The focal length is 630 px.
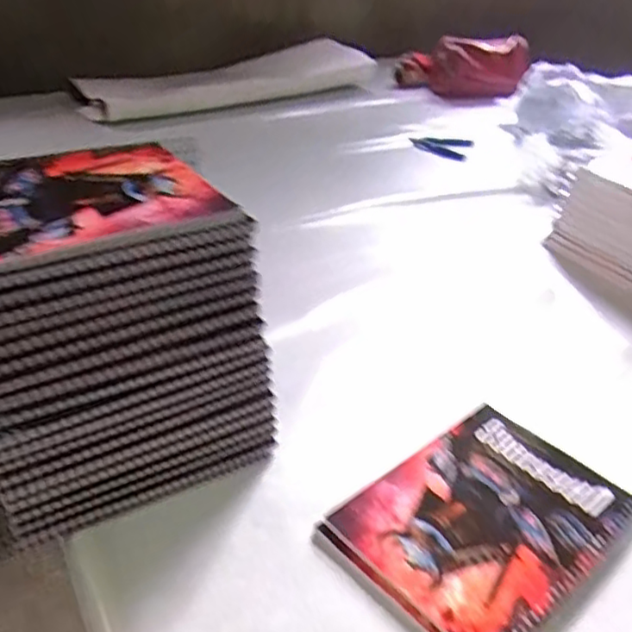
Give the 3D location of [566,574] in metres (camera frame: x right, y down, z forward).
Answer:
(0.165, 0.171, 0.418)

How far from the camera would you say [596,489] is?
490 mm

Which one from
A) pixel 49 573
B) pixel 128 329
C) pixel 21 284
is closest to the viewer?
pixel 21 284

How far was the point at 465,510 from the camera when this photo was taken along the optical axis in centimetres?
46.8

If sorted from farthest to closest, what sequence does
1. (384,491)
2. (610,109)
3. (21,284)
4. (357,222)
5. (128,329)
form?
1. (610,109)
2. (357,222)
3. (384,491)
4. (128,329)
5. (21,284)

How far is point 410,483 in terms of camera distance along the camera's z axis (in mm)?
486

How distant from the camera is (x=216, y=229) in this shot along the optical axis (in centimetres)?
38.7

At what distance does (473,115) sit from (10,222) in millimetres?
1048

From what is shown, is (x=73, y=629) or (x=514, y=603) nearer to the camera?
(x=514, y=603)

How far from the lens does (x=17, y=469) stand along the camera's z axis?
0.392 m

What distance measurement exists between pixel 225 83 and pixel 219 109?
56mm

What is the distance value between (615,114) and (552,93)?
11.5 centimetres

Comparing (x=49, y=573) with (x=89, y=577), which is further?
(x=49, y=573)

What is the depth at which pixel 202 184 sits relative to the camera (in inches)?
17.25

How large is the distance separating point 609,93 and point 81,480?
3.651ft

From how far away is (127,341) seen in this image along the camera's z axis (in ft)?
1.309

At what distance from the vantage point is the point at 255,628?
392 millimetres

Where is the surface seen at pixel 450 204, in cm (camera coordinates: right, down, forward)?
(19.6, -16.2, 92.0)

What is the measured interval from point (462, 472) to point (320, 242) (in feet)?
1.247

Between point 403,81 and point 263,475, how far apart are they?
1.193 m

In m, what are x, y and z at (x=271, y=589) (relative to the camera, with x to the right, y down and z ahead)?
(-0.030, 0.181, 0.418)

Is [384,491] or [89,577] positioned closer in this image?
[89,577]

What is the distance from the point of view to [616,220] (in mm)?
770
